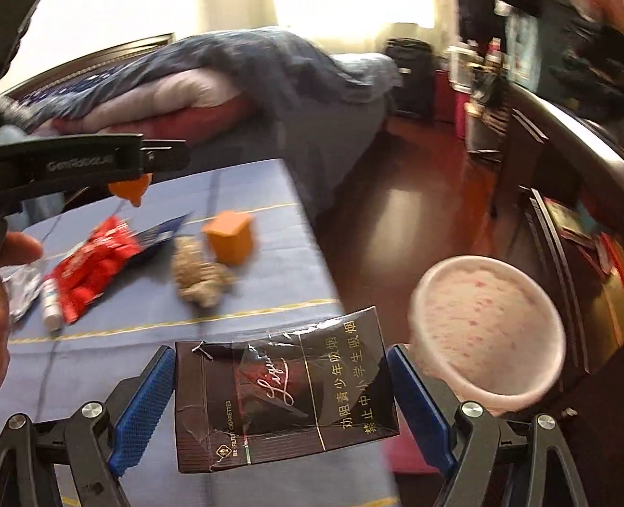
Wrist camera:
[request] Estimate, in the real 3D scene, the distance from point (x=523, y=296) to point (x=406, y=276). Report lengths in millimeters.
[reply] 611
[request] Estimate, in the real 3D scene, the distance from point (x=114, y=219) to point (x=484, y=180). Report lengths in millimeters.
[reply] 1773
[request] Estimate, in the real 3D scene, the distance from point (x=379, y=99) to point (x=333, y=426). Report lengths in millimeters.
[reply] 1710
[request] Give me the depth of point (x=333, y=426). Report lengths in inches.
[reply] 3.7
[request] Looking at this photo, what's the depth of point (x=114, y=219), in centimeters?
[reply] 28.4
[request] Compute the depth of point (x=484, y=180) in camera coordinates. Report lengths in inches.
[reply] 58.5
